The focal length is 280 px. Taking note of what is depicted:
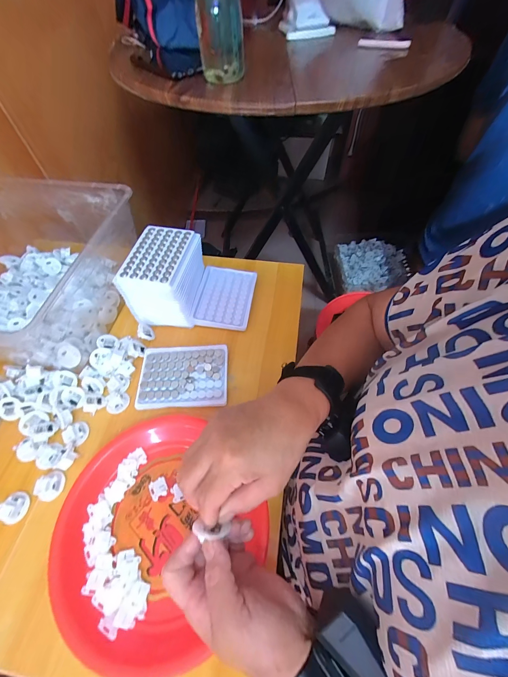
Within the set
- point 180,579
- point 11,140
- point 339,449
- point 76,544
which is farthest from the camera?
point 11,140

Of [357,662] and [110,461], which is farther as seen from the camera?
[110,461]

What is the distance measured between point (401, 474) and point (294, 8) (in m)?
0.804

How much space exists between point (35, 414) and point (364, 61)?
2.749 ft

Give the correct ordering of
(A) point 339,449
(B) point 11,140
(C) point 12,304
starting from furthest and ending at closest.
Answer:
(B) point 11,140 → (C) point 12,304 → (A) point 339,449

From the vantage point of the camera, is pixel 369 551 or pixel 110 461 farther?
pixel 110 461

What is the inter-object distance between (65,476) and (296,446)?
12.21 inches

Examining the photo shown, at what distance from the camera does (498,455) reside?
15.2 centimetres

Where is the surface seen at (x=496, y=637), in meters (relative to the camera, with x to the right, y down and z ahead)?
(0.114, 0.140, 0.129)

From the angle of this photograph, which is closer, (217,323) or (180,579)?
(180,579)

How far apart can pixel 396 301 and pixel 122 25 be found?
0.747m

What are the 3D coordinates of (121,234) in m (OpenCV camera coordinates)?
(-0.234, -0.184, 0.487)

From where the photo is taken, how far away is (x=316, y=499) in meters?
0.263

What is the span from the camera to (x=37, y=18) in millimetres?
701

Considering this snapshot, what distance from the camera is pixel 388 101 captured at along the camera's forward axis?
0.441 m

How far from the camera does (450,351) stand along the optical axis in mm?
202

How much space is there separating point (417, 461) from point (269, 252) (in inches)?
49.27

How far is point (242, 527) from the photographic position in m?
0.258

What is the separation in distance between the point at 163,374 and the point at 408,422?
0.329 metres

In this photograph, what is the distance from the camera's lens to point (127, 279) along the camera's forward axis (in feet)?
1.294

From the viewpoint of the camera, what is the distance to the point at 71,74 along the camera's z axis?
2.668 ft

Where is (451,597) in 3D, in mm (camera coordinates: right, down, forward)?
(106, 139, 148)

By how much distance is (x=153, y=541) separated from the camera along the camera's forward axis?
12.32 inches
